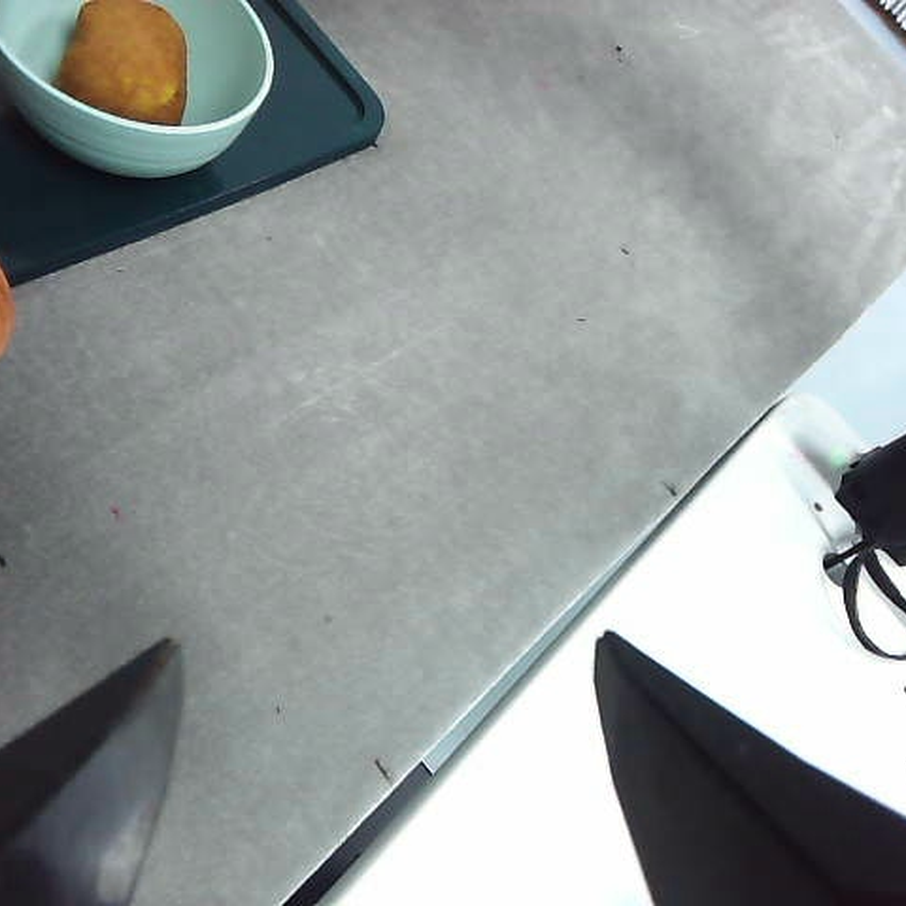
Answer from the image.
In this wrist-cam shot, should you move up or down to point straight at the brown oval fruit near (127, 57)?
Up
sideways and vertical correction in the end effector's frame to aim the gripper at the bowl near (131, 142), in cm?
10.7 cm to the left, 6.7 cm up
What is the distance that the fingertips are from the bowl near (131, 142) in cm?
29.6 cm
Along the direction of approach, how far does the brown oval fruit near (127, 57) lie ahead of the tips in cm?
29.5 cm
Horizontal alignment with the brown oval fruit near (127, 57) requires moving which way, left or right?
Left
